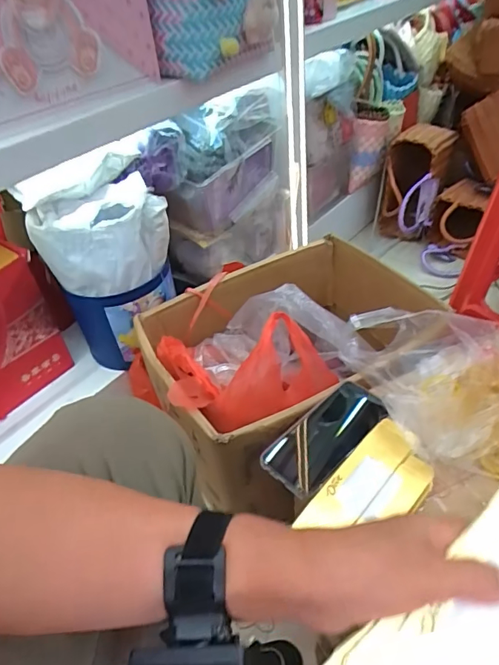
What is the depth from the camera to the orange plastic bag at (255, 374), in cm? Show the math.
Edge pixels: (172, 393), (309, 337)
True span across the line of sight ≈ 21.4 cm
Span in the image = √((309 - 172)² + (393 - 337)²) = 148 px
Focal length ≈ 480 px
Depth = focal length · true span / span in the image = 480 · 21.4 / 148 = 69.4 cm
